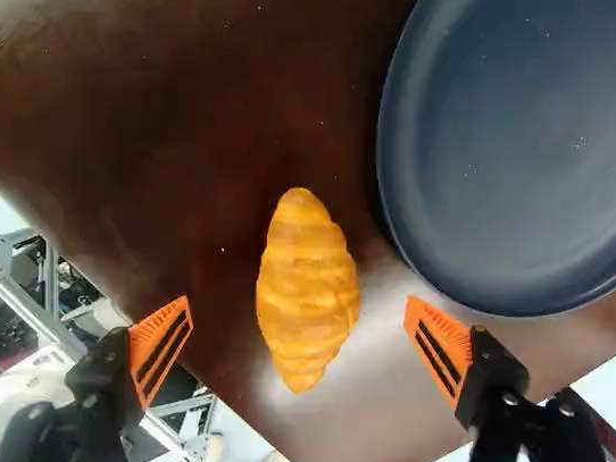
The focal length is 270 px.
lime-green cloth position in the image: not visible
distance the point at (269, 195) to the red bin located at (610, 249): red bin not visible
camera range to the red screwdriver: not visible
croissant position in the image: (308, 290)
